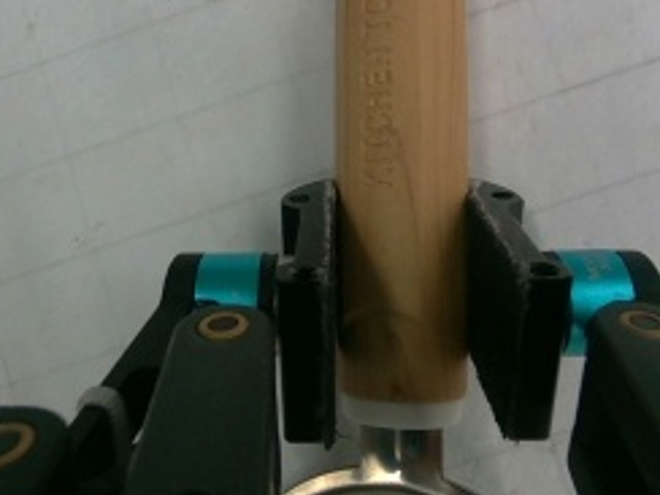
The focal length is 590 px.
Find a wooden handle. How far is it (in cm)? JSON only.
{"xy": [401, 22], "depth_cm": 8.4}
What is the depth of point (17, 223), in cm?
11.5
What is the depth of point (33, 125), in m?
0.116
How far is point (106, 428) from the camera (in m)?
0.061
